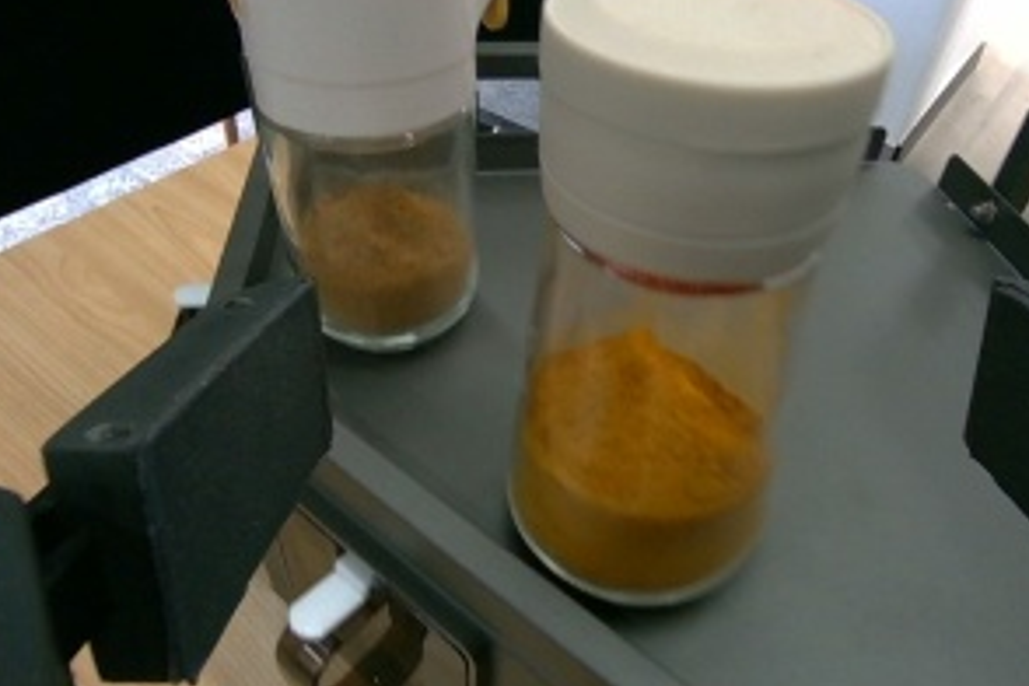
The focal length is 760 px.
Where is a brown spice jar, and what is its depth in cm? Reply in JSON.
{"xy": [638, 467], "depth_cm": 15.5}
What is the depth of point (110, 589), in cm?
6.5
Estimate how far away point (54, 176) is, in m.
1.18
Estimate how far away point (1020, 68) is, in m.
2.17
